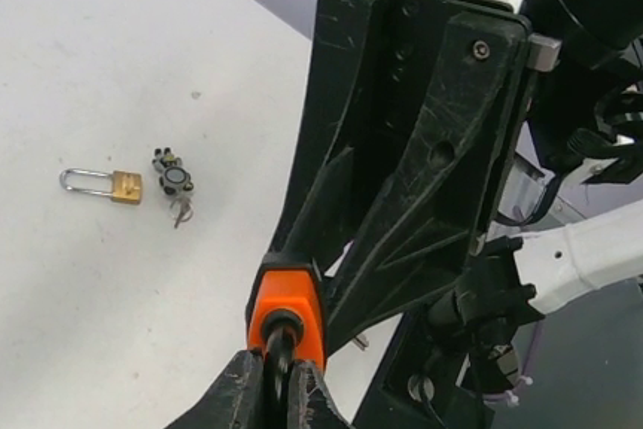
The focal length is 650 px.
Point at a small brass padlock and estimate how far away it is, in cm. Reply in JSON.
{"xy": [125, 182], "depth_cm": 61.7}
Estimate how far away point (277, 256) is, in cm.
19.1
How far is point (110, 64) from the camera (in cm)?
67.8
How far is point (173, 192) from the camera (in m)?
0.636
